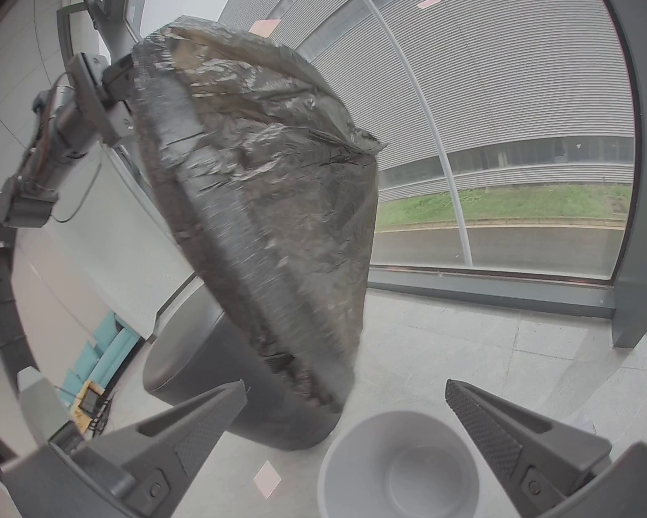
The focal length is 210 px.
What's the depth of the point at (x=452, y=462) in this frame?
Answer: ~10.2 inches
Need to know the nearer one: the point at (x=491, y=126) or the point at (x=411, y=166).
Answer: the point at (x=491, y=126)
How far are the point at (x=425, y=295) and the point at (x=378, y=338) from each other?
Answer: ~8.2 inches
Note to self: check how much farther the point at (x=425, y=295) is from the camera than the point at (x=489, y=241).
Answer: ~7.0 inches
